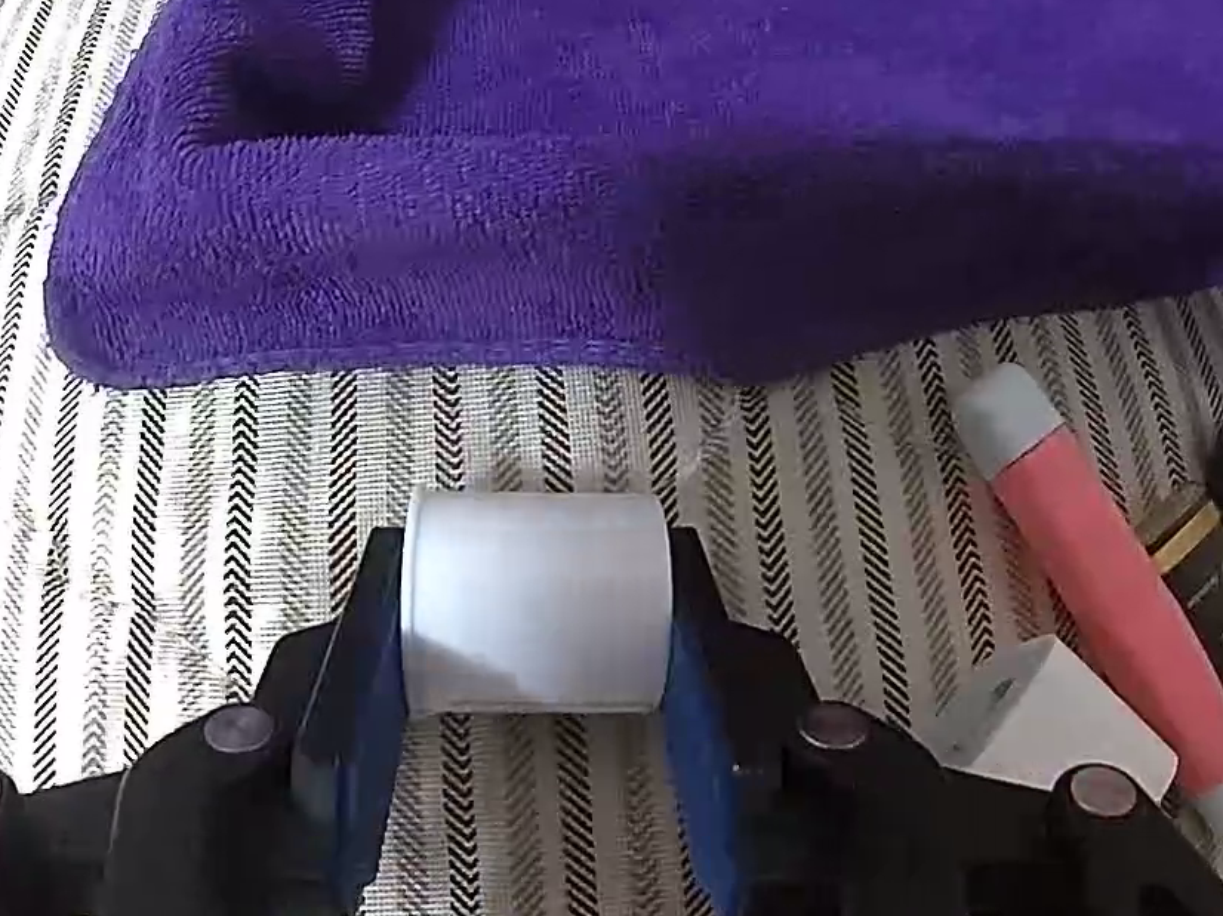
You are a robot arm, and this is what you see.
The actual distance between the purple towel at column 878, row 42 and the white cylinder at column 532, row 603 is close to 13.3 centimeters.
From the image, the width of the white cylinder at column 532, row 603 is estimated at 3.1 centimeters.
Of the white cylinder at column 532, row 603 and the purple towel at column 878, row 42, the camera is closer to the white cylinder.
